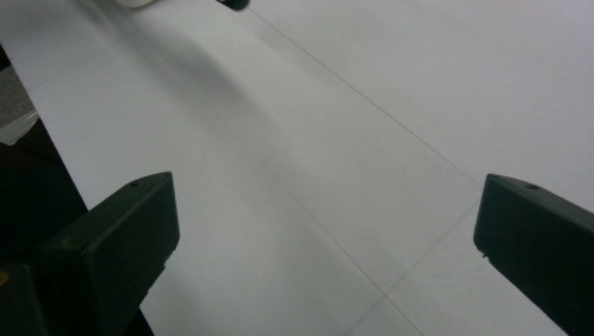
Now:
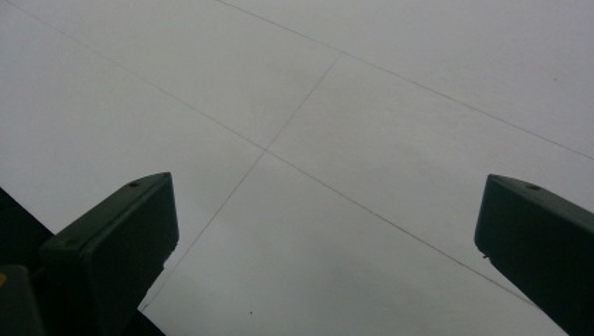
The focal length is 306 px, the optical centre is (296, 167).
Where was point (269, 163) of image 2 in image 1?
[383, 307]
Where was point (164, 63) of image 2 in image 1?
[284, 146]
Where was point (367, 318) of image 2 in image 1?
out of view
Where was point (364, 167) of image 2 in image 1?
out of view
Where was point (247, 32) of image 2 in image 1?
[377, 133]
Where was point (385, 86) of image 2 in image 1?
hidden
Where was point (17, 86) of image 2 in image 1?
[139, 132]
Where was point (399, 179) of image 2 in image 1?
out of view
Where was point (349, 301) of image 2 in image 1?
out of view
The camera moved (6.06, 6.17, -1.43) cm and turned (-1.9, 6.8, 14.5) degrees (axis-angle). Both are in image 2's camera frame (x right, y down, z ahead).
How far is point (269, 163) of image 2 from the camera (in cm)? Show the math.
Same point in image 1: (383, 307)
Lens distortion: small
With the camera's turn undone = (383, 307) rotated by (1.9, -6.8, -14.5) degrees = (374, 270)
Disparity in y = 270 - 163 = 107 px
Pixels from centre = 270 - 167 = 103 px
Depth = (focal length × move down - pixels from centre × move ahead) / disparity = (306 × 6.17 - 103 × (-1.43)) / 107 = (1888.02 - (-147.29)) / 107 = 2035.31 / 107 = 19.0 cm
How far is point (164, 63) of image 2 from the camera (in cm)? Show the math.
Same point in image 1: (284, 146)
Lens distortion: small
With the camera's turn undone = (284, 146) rotated by (1.9, -6.8, -14.5) degrees = (241, 144)
Disparity in y = 144 - 63 = 81 px
Pixels from centre = 144 - 167 = -23 px
Depth = (focal length × move down - pixels from centre × move ahead) / disparity = (306 × 6.17 - (-23) × (-1.43)) / 81 = (1888.02 - 32.89) / 81 = 1855.13 / 81 = 22.9 cm
